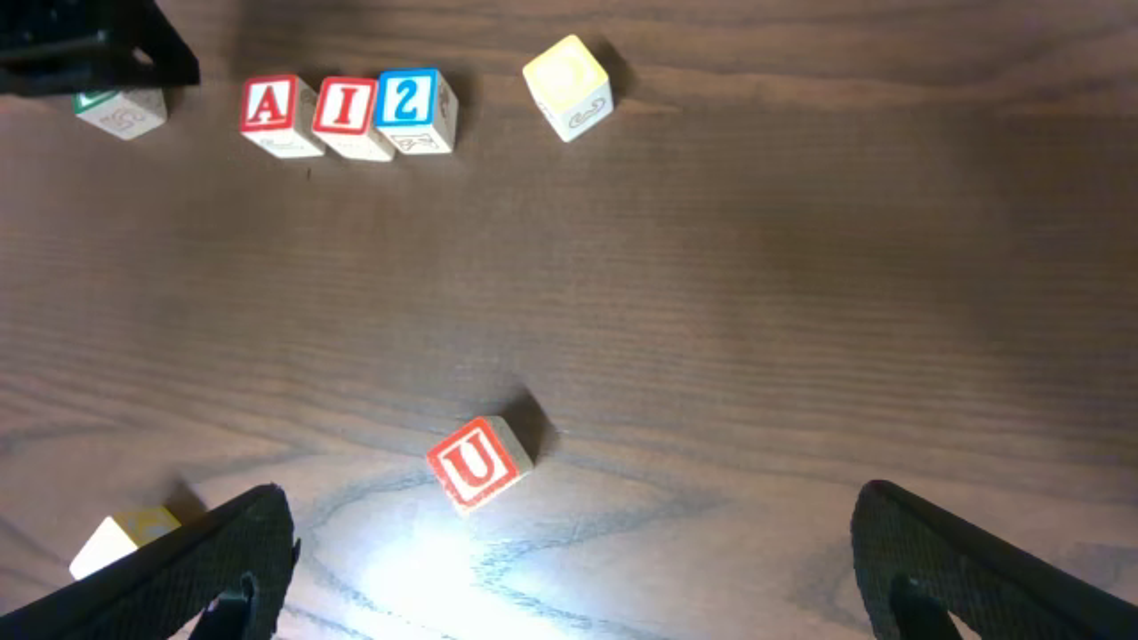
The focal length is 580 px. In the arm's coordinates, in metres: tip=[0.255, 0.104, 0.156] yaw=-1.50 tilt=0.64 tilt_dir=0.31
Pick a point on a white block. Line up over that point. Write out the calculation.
White block: at (125, 112)
Spot straight below the gripper: (630, 467)
Error right in the image ≈ -0.272 m
Error up in the image ≈ 0.185 m
Image right, in the arm's axes = (cos(yaw), sin(yaw)) = (cos(-1.50), sin(-1.50)) = (0.071, -0.997)
Image up, in the arm's axes = (-sin(yaw), cos(yaw)) = (0.997, 0.071)
Move = error right × image right + error up × image up = -0.272 × (0.071, -0.997) + 0.185 × (0.997, 0.071) = (0.165, 0.284) m
Goal = tip + move = (0.255, 0.104) + (0.165, 0.284) = (0.420, 0.388) m
Length of the move = √(0.165² + 0.284²) = 0.328 m
Lined up already (within 0.02 m)? 0.328 ≥ 0.02, so no
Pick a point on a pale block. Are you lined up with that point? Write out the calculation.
Pale block: at (345, 107)
Spot straight below the gripper: (630, 467)
Error right in the image ≈ -0.131 m
Error up in the image ≈ 0.167 m
Image right, in the arm's axes = (cos(yaw), sin(yaw)) = (cos(-1.50), sin(-1.50)) = (0.071, -0.997)
Image up, in the arm's axes = (-sin(yaw), cos(yaw)) = (0.997, 0.071)
Move = error right × image right + error up × image up = -0.131 × (0.071, -0.997) + 0.167 × (0.997, 0.071) = (0.157, 0.142) m
Goal = tip + move = (0.255, 0.104) + (0.157, 0.142) = (0.412, 0.246) m
Length of the move = √(0.157² + 0.142²) = 0.212 m
Lined up (within 0.02 m)? 0.212 ≥ 0.02, so no
